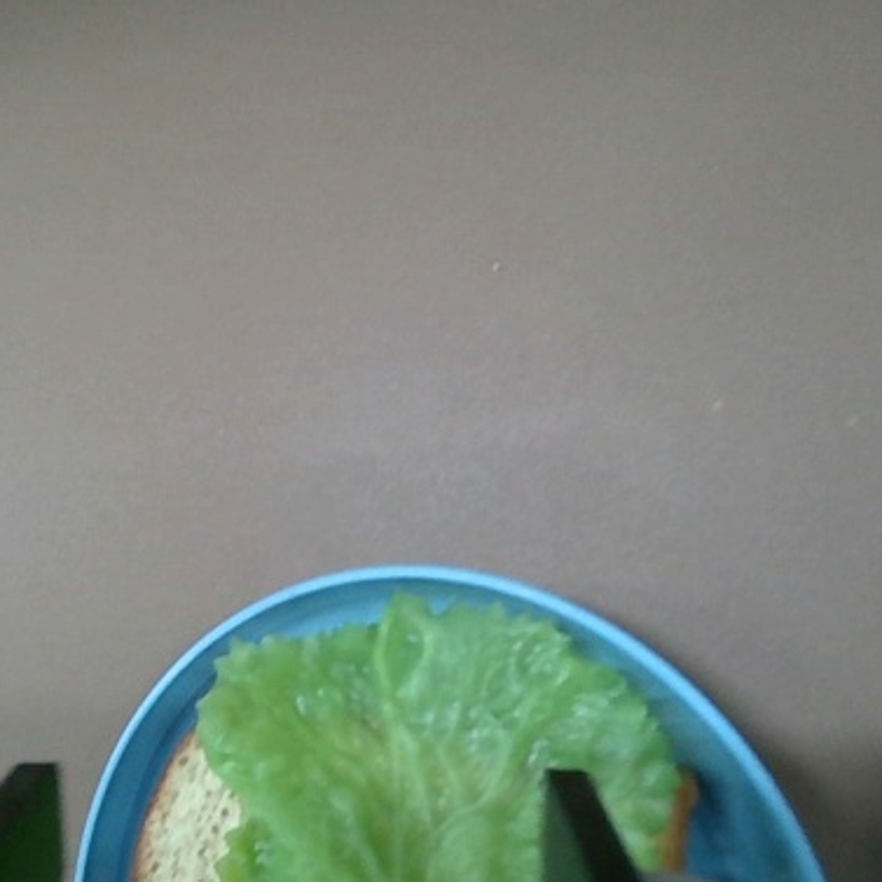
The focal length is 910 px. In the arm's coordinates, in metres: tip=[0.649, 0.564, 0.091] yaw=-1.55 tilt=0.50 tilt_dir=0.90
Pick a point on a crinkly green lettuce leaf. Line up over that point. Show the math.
Crinkly green lettuce leaf: at (387, 749)
Spot straight below the gripper: (412, 760)
Offset right in the picture ≈ -0.007 m
Offset up in the picture ≈ 0.003 m
Picture right, in the arm's axes = (cos(yaw), sin(yaw)) = (cos(-1.55), sin(-1.55)) = (0.021, -1.000)
Picture up, in the arm's axes = (-sin(yaw), cos(yaw)) = (1.000, 0.021)
Move = offset right × picture right + offset up × picture up = -0.007 × (0.021, -1.000) + 0.003 × (1.000, 0.021) = (0.003, 0.007) m
New position = tip + move = (0.649, 0.564) + (0.003, 0.007) = (0.652, 0.571) m
Length of the move = √(0.003² + 0.007²) = 0.008 m
Lined up already (within 0.02 m)? 0.008 < 0.02, so yes
